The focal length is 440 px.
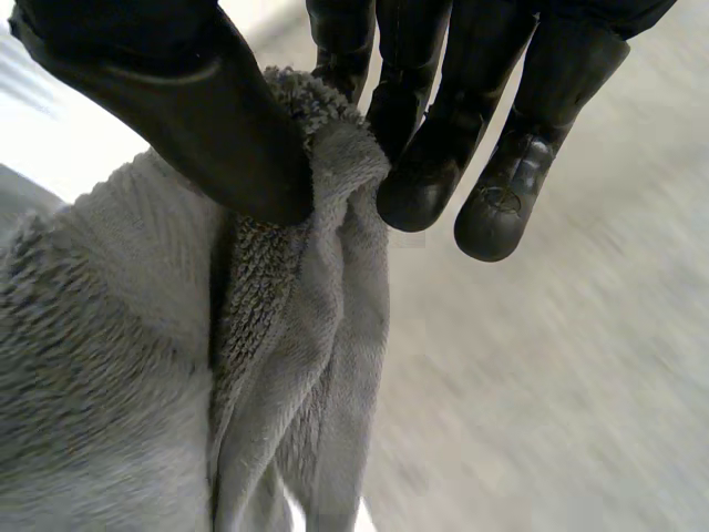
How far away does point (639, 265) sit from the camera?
1.701 feet

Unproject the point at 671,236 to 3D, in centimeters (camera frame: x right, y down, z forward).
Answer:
(38.4, -3.1, 51.6)

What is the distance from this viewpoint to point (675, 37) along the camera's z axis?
57.9 cm

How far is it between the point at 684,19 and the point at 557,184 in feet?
0.93

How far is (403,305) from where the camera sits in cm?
60.2

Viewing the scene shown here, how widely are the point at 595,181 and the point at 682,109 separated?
140 mm

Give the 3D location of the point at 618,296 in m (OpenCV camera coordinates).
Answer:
(0.320, 0.041, 0.517)

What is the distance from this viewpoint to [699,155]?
0.53 m

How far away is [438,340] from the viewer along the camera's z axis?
0.57 m

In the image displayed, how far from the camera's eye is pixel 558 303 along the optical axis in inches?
21.14

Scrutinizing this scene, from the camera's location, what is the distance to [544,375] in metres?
0.52

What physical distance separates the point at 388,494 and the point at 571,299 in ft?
1.09

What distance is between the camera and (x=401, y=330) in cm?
59.5

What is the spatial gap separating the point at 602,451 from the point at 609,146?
0.38m

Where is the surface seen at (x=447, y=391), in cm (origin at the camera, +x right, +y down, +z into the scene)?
(12.3, 16.5, 55.4)

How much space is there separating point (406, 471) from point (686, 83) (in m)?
0.61

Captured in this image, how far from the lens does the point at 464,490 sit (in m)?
0.52

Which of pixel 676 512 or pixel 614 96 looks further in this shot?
pixel 614 96

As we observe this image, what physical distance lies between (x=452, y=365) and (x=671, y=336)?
0.25 meters
